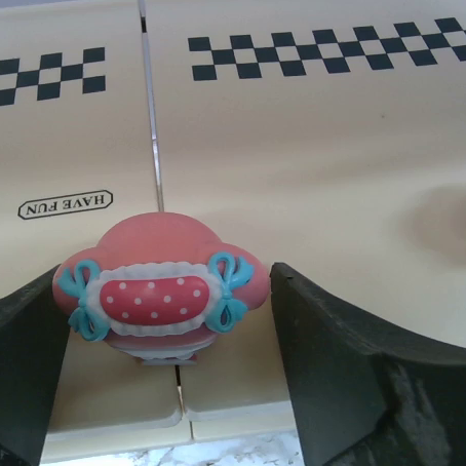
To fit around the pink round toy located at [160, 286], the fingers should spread 0.040 metres.
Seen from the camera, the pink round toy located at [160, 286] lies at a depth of 0.091 metres.
